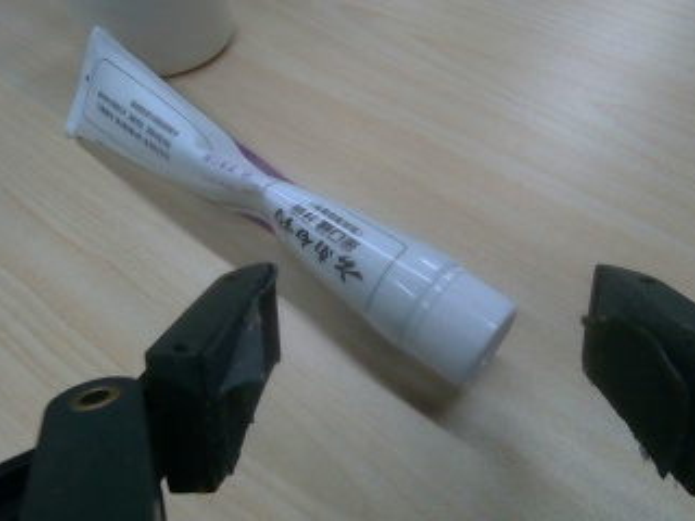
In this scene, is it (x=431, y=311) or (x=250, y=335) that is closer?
(x=250, y=335)

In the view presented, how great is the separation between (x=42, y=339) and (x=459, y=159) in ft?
0.536

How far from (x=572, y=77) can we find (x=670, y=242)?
0.098 metres

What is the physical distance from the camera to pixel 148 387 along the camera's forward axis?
69 mm

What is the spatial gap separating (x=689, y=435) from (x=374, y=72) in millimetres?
203

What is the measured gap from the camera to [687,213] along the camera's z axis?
0.171m

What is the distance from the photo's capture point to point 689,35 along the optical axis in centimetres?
23.2

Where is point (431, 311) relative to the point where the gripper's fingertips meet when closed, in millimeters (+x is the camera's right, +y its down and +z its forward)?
(3, 7, 8)

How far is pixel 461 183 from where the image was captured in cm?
18.6

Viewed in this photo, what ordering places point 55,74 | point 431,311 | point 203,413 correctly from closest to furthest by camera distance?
point 203,413
point 431,311
point 55,74

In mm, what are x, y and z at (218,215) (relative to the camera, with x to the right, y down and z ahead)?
(-48, -17, 184)

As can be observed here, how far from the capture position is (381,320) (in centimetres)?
12.8

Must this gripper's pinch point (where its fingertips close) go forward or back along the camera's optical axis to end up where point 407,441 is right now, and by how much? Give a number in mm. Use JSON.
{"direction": "forward", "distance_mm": 24}

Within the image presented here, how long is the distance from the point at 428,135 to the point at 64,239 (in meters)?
0.149

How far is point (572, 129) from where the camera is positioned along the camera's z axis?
19.9cm

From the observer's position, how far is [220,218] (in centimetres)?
18.4

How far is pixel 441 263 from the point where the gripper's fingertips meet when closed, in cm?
1.6

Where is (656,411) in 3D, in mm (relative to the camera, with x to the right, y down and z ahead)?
(51, 25, 73)

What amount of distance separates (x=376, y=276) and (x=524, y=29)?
0.192 meters

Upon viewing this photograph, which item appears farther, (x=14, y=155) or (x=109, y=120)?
(x=14, y=155)

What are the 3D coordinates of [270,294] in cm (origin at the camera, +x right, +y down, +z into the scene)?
(-1.5, 0.6, 9.3)

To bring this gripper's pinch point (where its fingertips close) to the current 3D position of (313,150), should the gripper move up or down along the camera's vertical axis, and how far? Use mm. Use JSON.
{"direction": "up", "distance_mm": 53}

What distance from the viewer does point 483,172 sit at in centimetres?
18.9

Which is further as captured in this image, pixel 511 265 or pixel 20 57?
pixel 20 57

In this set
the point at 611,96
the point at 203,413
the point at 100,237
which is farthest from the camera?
the point at 611,96

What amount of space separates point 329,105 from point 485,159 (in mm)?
75

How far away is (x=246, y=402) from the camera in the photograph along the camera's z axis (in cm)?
8.2
